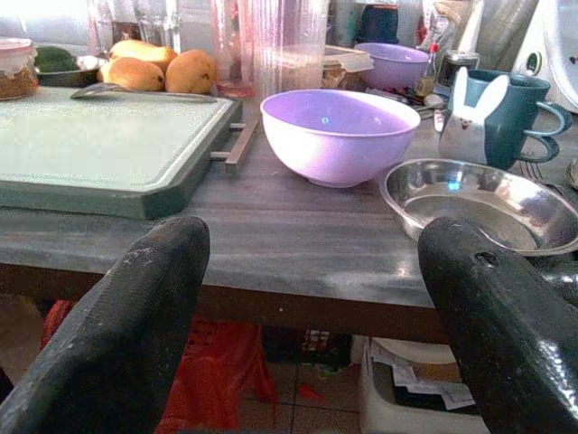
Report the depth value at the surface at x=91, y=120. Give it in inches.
15.7in.
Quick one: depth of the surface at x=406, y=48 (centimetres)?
70.0cm.
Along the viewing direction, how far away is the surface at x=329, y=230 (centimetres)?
27.3cm.
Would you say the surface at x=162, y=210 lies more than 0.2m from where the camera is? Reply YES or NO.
YES.
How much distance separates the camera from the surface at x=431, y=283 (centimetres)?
9.3cm.
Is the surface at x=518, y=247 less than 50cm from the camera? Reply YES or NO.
YES.
